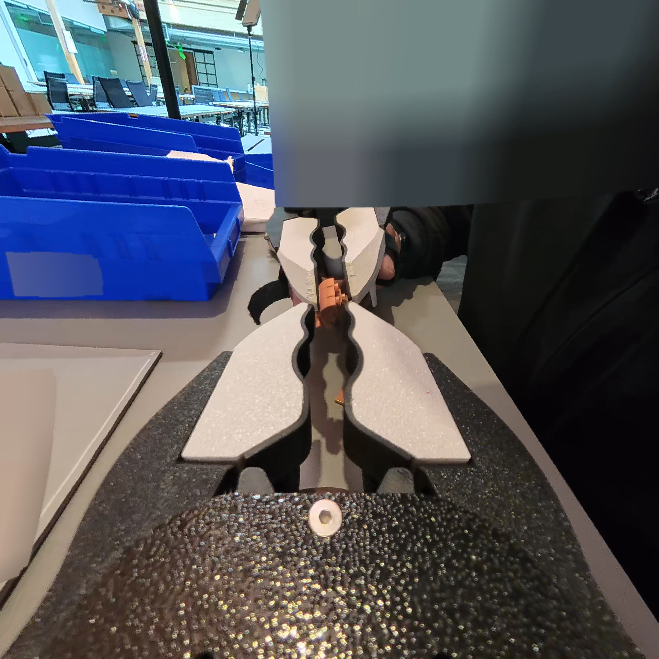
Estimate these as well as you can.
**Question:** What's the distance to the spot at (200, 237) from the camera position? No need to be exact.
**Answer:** Maybe 10in.

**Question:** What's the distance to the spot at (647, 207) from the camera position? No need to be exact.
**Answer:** Maybe 6in.

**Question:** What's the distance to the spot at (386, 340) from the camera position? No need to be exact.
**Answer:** Maybe 4in.

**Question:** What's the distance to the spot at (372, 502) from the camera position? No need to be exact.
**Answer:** Maybe 2in.

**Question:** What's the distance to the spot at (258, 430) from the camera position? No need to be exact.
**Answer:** Maybe 3in.

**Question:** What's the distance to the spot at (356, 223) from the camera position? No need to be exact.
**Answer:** Maybe 7in.

